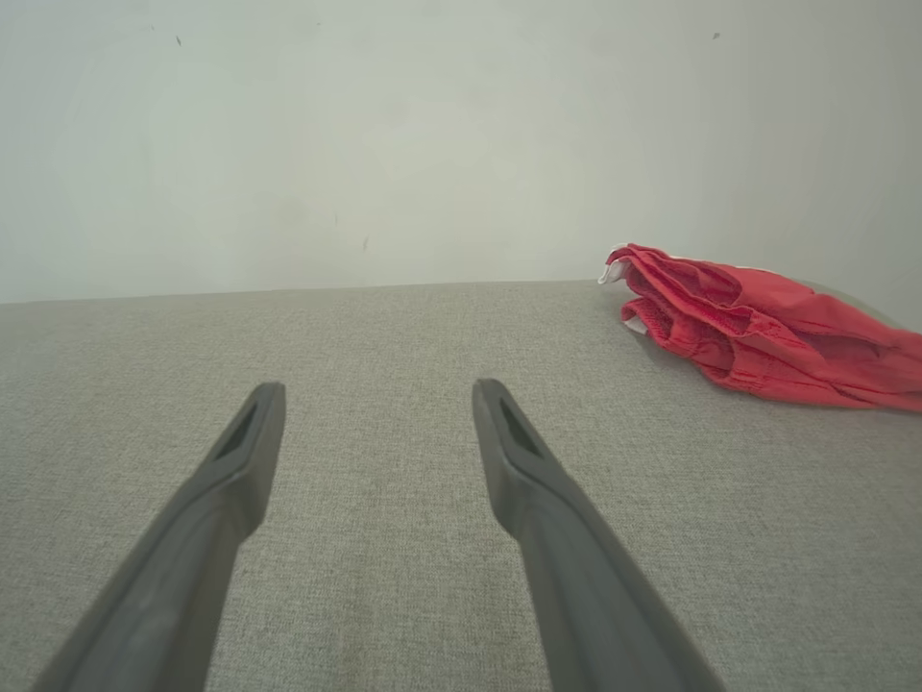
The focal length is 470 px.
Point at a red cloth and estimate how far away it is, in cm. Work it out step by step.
Pixel: (772, 337)
Opposite edges: (781, 400), (810, 288)
Apparent size = √((810 - 781)² + (400 - 288)²) = 116 px
Actual size ≈ 6.2 cm
Distance from the camera = focal length · actual size / apparent size = 470 · 6.2 / 116 = 25.1 cm
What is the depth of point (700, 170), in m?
0.520
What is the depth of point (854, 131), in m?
0.480
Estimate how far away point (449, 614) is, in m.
0.180
